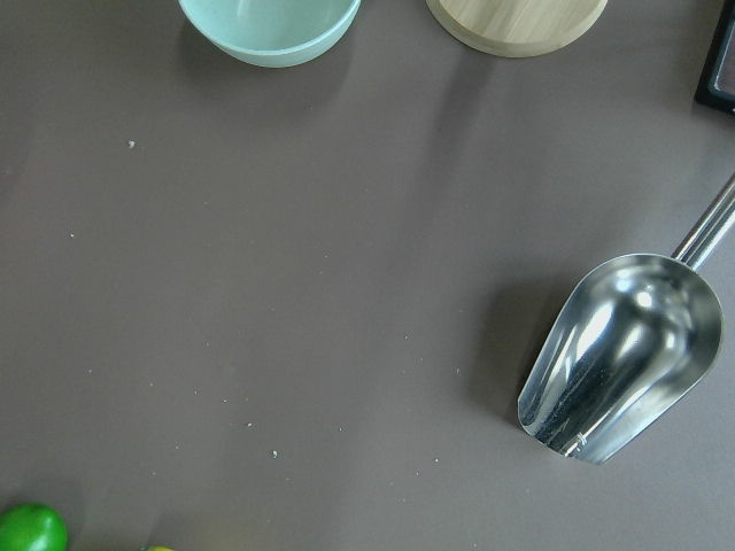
**Check: point 246,524 nearer than 200 millimetres to camera? Reply YES or NO.**
NO

**What is the distance between the camera and point 342,481?**
Somewhere near 370 millimetres.

**Point 716,478 — depth?**
Roughly 364 millimetres.

**Point 100,375 is how far from the camera?**
It's roughly 384 millimetres from the lens.

**Compute the depth of point 78,451 in camera coordinates.**
Roughly 377 millimetres from the viewpoint.

**point 292,287 further than 300 millimetres from cam
Reply YES or NO.**
YES

**Report the point-to-point distance between point 78,451 and point 716,478.**
The distance is about 447 millimetres.

**depth from camera for point 578,418**
Roughly 356 millimetres.

